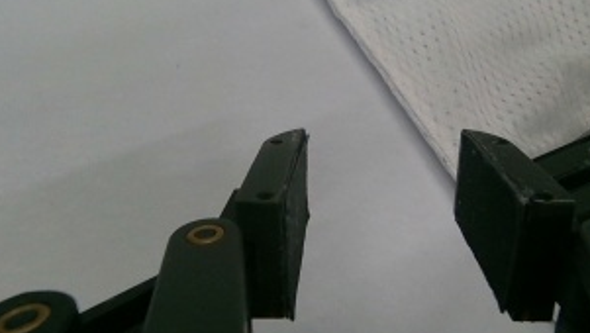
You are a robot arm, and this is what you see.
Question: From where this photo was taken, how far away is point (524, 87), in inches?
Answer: 7.7 in

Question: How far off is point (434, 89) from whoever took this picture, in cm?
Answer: 18.7 cm

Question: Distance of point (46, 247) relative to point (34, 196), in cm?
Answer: 1.8 cm

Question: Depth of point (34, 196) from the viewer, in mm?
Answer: 145 mm

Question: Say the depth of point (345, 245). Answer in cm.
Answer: 15.6 cm

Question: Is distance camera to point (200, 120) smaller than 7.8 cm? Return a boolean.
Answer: false

